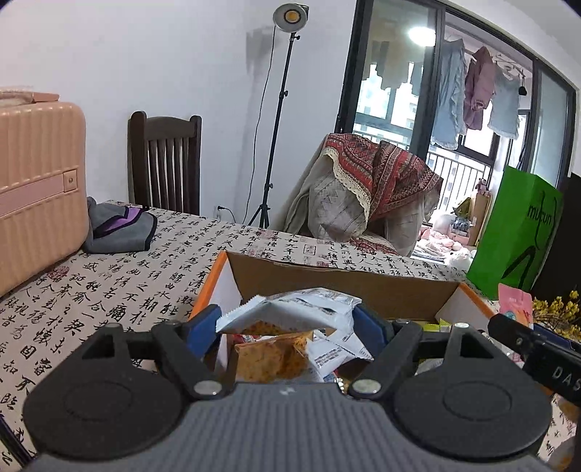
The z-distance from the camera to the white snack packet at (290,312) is 14.0 centimeters.
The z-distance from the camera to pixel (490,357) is 6.6 centimeters.
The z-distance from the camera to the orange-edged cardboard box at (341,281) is 31.8 centimeters.
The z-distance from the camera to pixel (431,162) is 315.0 centimeters.
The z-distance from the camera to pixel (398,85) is 225.0 centimeters.
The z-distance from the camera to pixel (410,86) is 224.6 centimeters.
